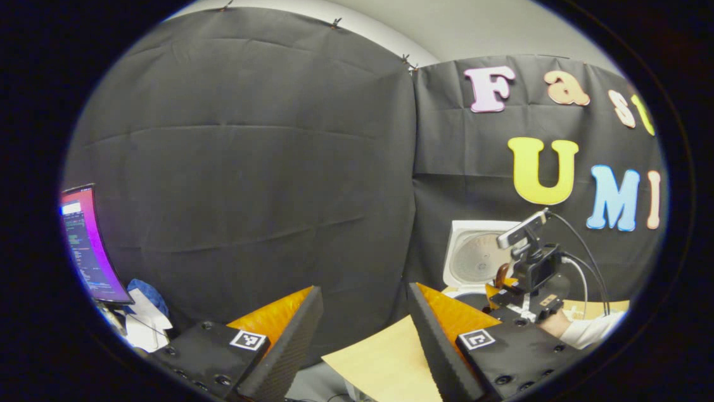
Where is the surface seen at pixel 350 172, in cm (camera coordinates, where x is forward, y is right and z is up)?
(87.2, -2.8, 13.9)

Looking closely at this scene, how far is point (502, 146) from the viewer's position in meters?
0.777

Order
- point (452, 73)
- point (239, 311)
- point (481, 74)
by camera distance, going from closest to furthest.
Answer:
point (239, 311), point (481, 74), point (452, 73)

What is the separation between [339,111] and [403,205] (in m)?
0.656

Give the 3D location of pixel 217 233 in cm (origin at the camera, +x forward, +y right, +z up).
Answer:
(51.6, -43.4, -11.5)

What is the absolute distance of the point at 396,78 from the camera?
1.089 meters

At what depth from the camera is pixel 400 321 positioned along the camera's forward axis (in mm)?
597

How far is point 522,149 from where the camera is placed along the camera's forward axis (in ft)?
2.235

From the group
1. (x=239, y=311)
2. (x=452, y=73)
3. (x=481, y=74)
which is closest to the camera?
(x=239, y=311)

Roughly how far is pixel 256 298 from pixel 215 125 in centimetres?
68.4

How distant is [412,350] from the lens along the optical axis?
0.427 metres

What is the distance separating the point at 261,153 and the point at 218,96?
0.284 meters

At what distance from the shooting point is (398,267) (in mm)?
1115

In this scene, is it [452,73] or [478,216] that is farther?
[452,73]

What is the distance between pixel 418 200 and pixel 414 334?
0.847 metres

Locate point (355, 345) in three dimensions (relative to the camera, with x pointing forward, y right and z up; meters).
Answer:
(0.465, -0.009, -0.496)

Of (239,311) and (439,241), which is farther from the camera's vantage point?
(439,241)

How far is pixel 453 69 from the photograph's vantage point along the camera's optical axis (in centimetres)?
97.2

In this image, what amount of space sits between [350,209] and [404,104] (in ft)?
2.725

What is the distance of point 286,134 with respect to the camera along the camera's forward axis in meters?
0.648

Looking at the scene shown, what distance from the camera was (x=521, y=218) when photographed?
70.5cm

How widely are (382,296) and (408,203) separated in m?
0.643

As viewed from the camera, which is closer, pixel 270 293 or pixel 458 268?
pixel 458 268
